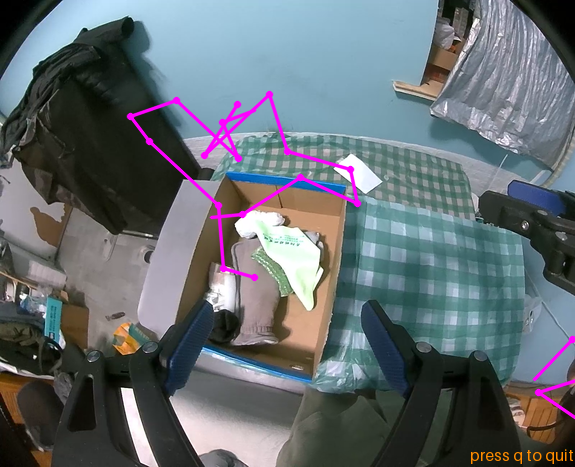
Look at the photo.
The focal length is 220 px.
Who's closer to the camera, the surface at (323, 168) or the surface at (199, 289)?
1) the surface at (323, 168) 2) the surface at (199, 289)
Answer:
2
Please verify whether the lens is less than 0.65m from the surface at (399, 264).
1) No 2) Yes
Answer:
2
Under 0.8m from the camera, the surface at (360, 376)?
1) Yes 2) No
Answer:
1
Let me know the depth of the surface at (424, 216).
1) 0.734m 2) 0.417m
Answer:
2
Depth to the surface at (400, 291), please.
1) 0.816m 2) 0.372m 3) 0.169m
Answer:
2
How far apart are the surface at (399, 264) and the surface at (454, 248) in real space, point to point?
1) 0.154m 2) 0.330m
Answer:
1
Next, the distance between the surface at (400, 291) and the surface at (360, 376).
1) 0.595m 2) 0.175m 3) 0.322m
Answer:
2
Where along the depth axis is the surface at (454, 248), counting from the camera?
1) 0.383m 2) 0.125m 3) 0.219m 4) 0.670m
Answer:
1
